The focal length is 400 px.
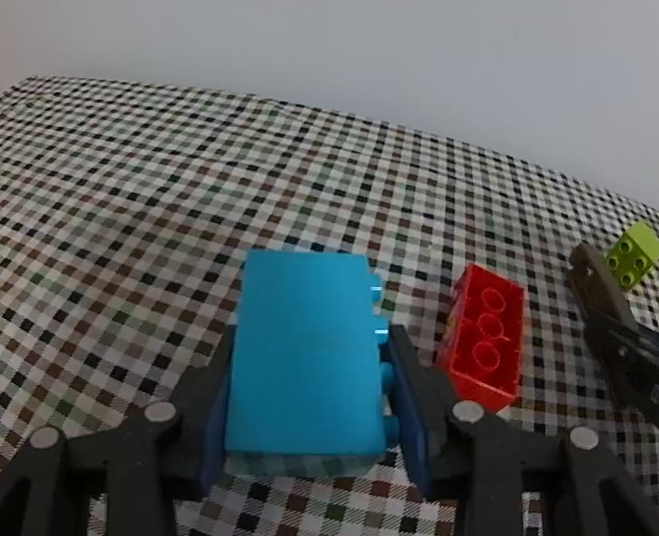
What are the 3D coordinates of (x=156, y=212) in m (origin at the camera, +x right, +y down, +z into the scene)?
(-0.099, -0.030, 0.214)

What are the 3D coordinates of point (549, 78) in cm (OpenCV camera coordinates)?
(18.0, -14.8, 26.3)

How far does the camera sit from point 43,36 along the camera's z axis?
0.30m

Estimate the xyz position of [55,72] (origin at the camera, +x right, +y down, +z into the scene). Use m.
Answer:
(-0.299, -0.205, 0.325)

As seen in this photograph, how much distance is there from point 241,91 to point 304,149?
10.3 centimetres

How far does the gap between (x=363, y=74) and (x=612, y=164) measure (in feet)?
0.81

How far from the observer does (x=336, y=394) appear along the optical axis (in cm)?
9.5

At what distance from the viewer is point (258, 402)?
9.1 cm

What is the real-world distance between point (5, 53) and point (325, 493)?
0.54m

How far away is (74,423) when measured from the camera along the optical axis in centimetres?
13.1

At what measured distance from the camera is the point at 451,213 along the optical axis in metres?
0.25

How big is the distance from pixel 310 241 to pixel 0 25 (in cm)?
45.7

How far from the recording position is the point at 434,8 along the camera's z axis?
0.25 meters

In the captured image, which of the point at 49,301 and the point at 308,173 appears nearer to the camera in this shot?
the point at 49,301

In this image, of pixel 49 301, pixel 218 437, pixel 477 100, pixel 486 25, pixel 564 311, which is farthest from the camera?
pixel 477 100

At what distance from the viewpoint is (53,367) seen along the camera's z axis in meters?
0.14

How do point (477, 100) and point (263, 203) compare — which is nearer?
point (263, 203)

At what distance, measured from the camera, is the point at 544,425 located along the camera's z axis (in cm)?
16.2

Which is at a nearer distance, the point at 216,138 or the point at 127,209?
the point at 127,209

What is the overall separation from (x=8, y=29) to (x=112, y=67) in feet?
0.57

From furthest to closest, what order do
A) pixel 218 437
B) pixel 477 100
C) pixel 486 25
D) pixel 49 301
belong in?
pixel 477 100, pixel 486 25, pixel 49 301, pixel 218 437

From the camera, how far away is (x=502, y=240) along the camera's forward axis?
0.791 ft

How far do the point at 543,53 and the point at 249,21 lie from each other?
0.24 meters
